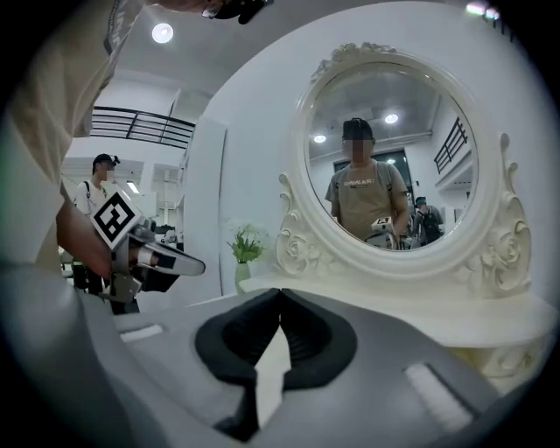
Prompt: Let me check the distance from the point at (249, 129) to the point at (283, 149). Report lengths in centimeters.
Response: 39.5

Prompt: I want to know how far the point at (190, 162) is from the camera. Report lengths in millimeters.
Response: 785

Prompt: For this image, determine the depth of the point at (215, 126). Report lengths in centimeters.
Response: 90.7

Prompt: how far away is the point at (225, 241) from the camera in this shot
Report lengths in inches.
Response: 33.5

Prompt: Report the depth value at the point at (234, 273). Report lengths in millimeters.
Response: 770

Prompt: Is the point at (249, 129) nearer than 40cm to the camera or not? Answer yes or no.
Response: no

